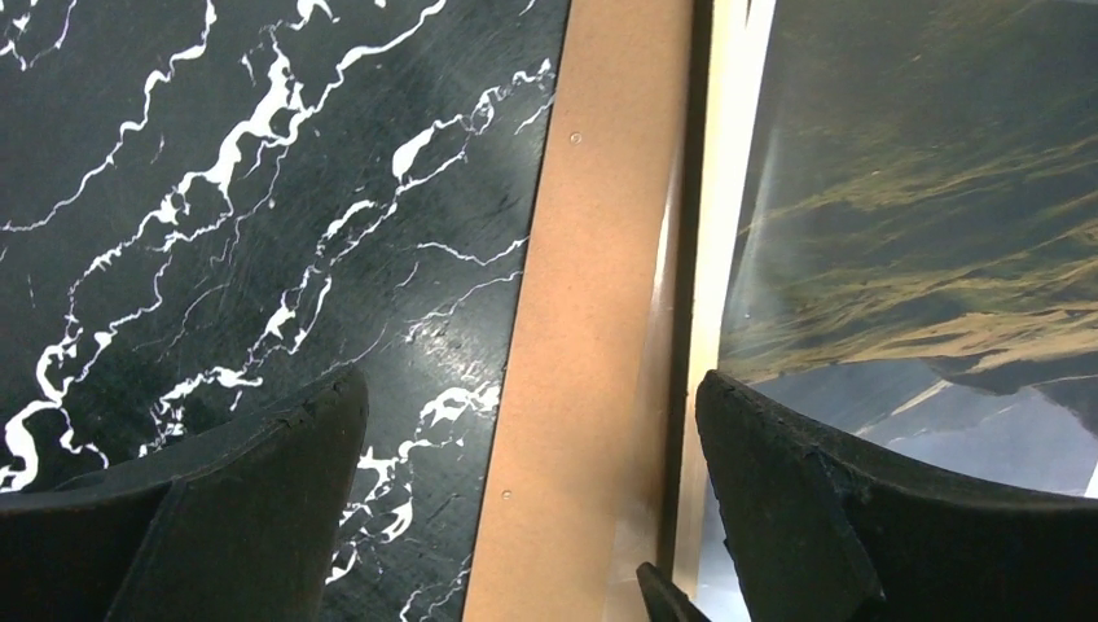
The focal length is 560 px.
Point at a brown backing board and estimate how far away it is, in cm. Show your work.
Location: (562, 452)
Edge pixels: (520, 300), (647, 322)
Size in pixels = √((647 - 520)² + (322 - 300)²) = 129 px
Physical size ≈ 6.6 cm
Depth = focal length × physical size / size in pixels = 560 × 6.6 / 129 = 28.7 cm
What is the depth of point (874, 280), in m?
0.292
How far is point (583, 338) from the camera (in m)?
0.282
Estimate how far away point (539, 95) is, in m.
0.246
